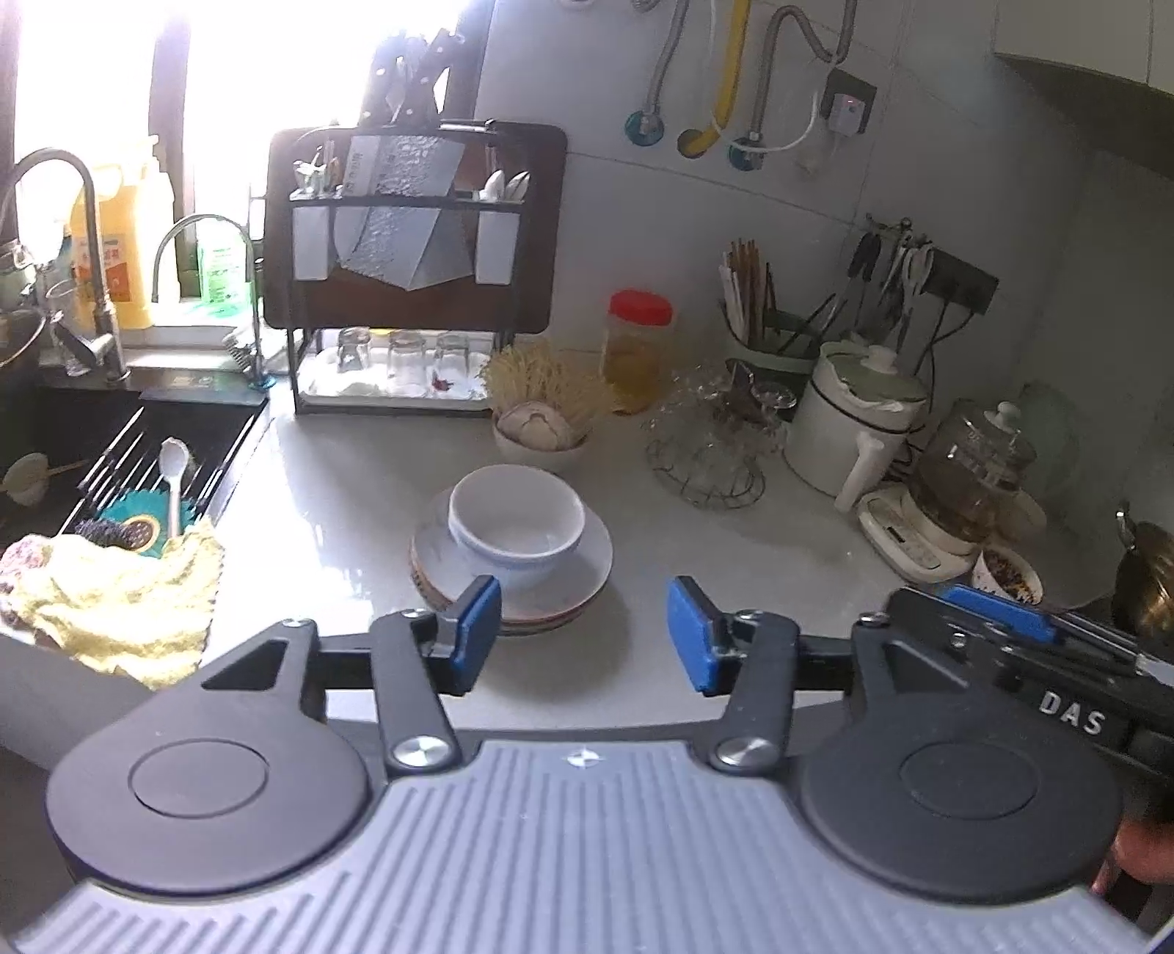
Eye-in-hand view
Question: Toward which side of the frame must the sink at pixel (147, 456) be moved to get to the jar at pixel (637, 353)? Select left or right.
A. left
B. right
Answer: B.

Question: Horizontally in the image, is the dish rack at pixel (411, 201) on the left or the right of the jar at pixel (637, 353)?
A. left
B. right
Answer: A.

Question: If the white bowl at pixel (518, 525) stays put, which way does the sink at pixel (147, 456) go to reach it, right or left?
A. right
B. left
Answer: A.

Question: Quick one: is the jar at pixel (637, 353) farther from the lens than the white bowl at pixel (518, 525), or closer?
A. closer
B. farther
Answer: B.

Question: Looking at the gripper camera image, is the jar at pixel (637, 353) narrower than 6.4 cm?
A. No
B. Yes
Answer: A.

Question: Using the jar at pixel (637, 353) as the anchor, which vertical direction in the image is the white bowl at pixel (518, 525)? Select up or down.
A. up
B. down
Answer: B.

Question: In the picture, does the path from the dish rack at pixel (411, 201) to the white bowl at pixel (518, 525) go down or up?
A. up
B. down
Answer: B.

